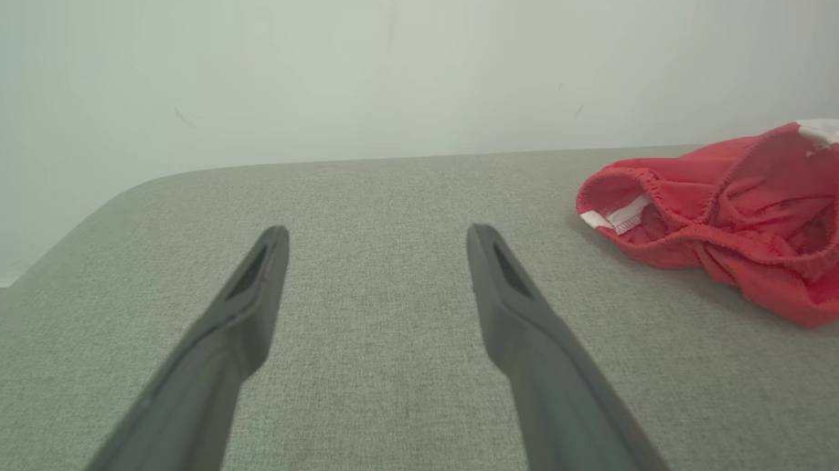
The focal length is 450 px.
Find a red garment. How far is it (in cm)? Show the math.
Position in the image: (784, 208)
Edges: (749, 137), (790, 320)
Apparent size = √((790 - 749)² + (320 - 137)²) = 188 px
Physical size ≈ 10.5 cm
Depth = focal length · physical size / apparent size = 450 · 10.5 / 188 = 25.1 cm
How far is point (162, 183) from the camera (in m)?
0.507
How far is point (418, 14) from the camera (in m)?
0.578
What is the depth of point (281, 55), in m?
0.602
